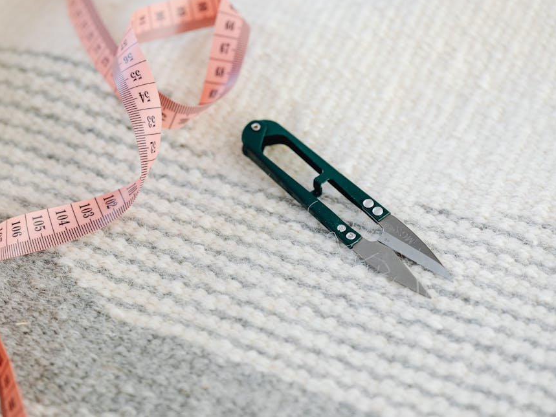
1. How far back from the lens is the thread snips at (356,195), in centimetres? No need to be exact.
42 cm
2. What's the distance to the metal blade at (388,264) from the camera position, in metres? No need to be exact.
0.41 m
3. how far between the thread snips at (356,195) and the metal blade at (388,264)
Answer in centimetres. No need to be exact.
3 cm
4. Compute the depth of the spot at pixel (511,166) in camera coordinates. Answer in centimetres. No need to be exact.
44 cm
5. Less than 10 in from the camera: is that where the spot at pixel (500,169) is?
no
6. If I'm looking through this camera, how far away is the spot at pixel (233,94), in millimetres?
468 mm
